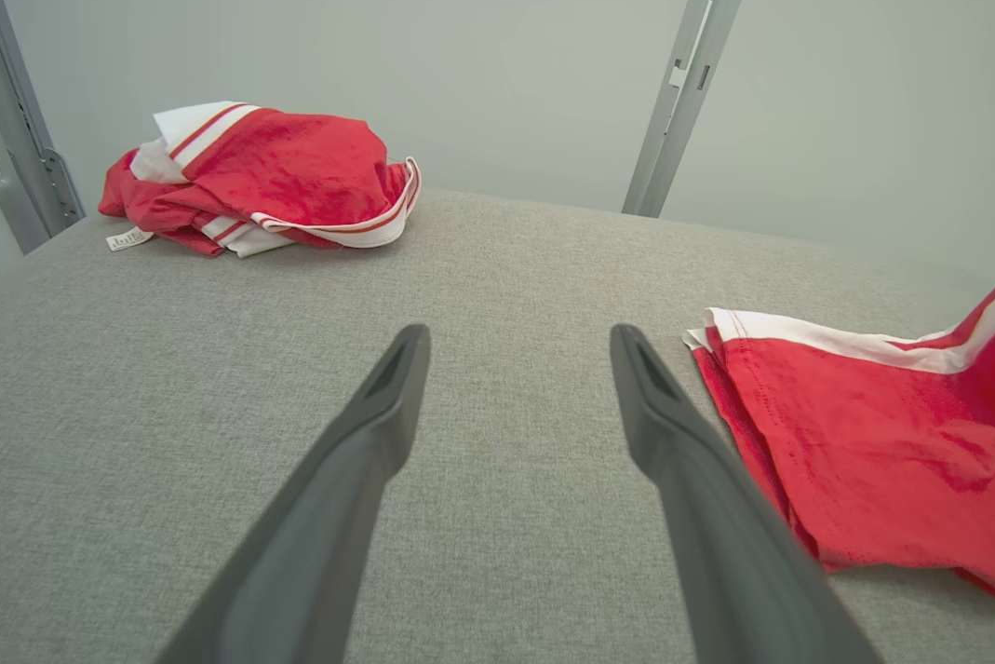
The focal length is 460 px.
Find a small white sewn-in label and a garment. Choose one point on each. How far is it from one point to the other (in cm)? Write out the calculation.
Small white sewn-in label: at (129, 238), depth ~ 32.7 cm
Garment: at (258, 178), depth ~ 31.1 cm
Offset in the image plane ~ 11.3 cm
Depth offset = 32.7 - 31.1 = 1.6 cm
Straight-line distance = sqrt(offset in the image plane**2 + depth offset**2) = sqrt(11.3**2 + 1.6**2) = 11.4 cm
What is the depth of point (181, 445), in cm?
20.3
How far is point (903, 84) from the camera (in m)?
0.696
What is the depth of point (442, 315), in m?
0.294
